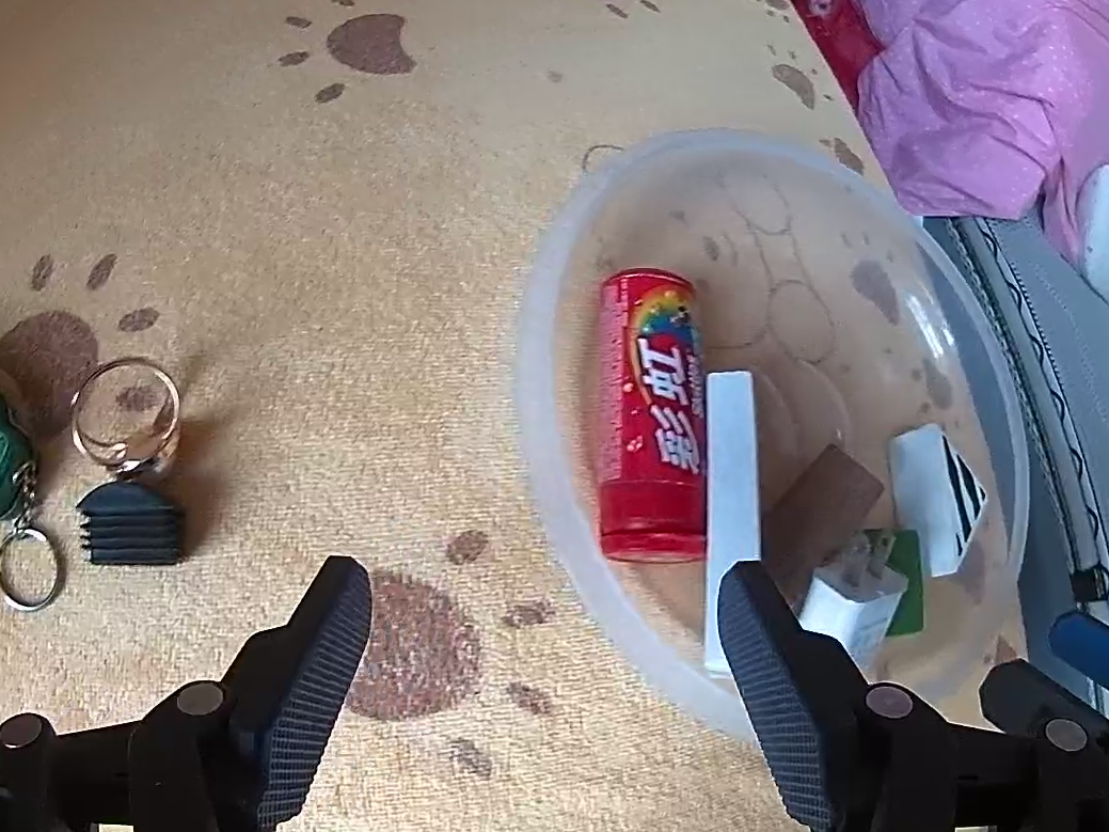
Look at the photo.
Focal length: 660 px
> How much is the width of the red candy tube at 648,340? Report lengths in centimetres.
About 3.2 centimetres
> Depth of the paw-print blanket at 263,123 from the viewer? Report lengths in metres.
About 0.218 metres
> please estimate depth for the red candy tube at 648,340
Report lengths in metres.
About 0.198 metres
